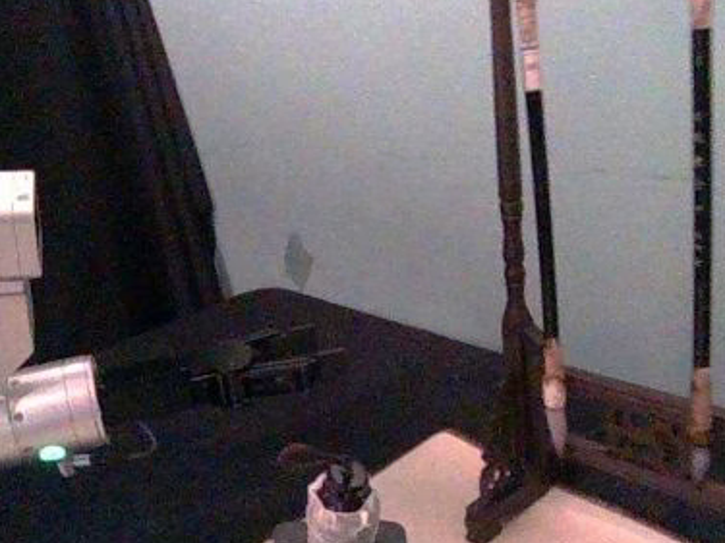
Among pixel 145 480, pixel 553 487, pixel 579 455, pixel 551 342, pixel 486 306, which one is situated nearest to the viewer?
pixel 551 342

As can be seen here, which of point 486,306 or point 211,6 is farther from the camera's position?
point 211,6

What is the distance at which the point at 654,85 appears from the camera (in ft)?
1.73

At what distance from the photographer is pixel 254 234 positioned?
1.02 m

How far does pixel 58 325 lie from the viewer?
1000 mm

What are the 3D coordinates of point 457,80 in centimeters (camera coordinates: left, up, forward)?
(-7.9, 16.1, 65.6)

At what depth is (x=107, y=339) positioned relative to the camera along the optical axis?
1.05 metres

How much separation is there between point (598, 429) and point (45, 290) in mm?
772

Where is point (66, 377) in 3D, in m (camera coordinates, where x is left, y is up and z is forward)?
(0.174, -0.063, 0.434)

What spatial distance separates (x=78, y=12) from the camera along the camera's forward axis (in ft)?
3.19

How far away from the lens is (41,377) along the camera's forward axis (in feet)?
1.42

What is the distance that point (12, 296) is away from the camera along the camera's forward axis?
37.0cm

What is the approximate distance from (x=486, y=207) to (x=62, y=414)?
40.4 cm

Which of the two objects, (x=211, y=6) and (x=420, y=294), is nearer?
(x=420, y=294)

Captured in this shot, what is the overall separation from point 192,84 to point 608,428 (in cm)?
74.7

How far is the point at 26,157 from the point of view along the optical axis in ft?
3.10

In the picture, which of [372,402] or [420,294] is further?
[420,294]

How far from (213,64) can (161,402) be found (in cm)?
59.3

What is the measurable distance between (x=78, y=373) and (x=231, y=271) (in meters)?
0.67

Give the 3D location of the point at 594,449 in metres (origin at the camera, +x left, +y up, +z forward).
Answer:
(-0.135, -0.105, 0.452)

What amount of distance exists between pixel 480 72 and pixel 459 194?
0.377ft

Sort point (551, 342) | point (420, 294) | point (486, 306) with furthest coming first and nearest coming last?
point (420, 294), point (486, 306), point (551, 342)

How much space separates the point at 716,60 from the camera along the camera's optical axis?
490 millimetres
